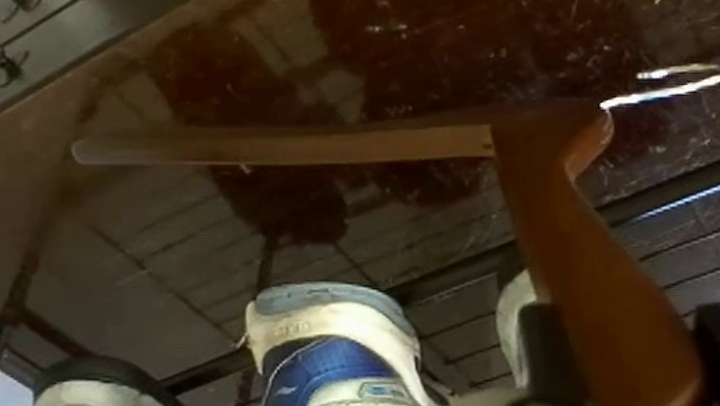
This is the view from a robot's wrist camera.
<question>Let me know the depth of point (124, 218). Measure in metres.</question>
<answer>0.788 m or so.</answer>
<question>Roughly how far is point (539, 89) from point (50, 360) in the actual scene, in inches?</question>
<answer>I'd say 21.0 in.</answer>
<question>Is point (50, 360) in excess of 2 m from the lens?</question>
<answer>nope</answer>
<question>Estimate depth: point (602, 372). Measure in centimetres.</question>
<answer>It's roughly 14.4 cm from the lens.</answer>
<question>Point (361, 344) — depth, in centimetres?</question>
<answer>The depth is 55.6 cm.</answer>
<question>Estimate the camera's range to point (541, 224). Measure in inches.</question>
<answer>Depth: 7.3 in.</answer>
